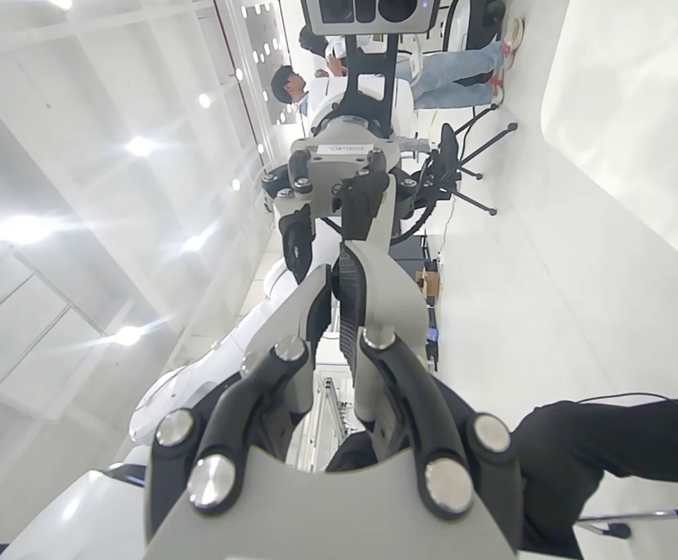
How far does the camera sit from the point at 262,233?
[a] 9.7 feet
[b] 38.3 feet
[c] 19.3 feet
-> c
How far is the point at 237,141 located from the point at 142,42?
[a] 4.1 feet
[b] 8.7 feet
[c] 12.6 feet
[d] 6.0 feet
-> d
Compute the depth of the point at 2,268 in camera coordinates.
[a] 8.2 feet
[b] 4.8 feet
-> a
Please estimate how far the point at 174,144 lies from the point at 262,233.
[a] 7.4 feet
[b] 12.8 feet
-> a
How far back from the lens is the point at 174,144?
[a] 12.8 feet
[b] 6.3 feet
-> a
The point at 237,141 is how far from the camera?
[a] 16.7 feet
[b] 30.8 feet
-> a
Between the point at 2,268 and the point at 207,175, what's the distance?
[a] 8.5 feet
[b] 12.3 feet
[c] 5.9 feet
[d] 4.1 feet
-> a
Distance of the point at 207,175 from the lens?
[a] 29.4 feet
[b] 3.7 feet
[c] 7.4 feet
[d] 14.7 feet
-> d
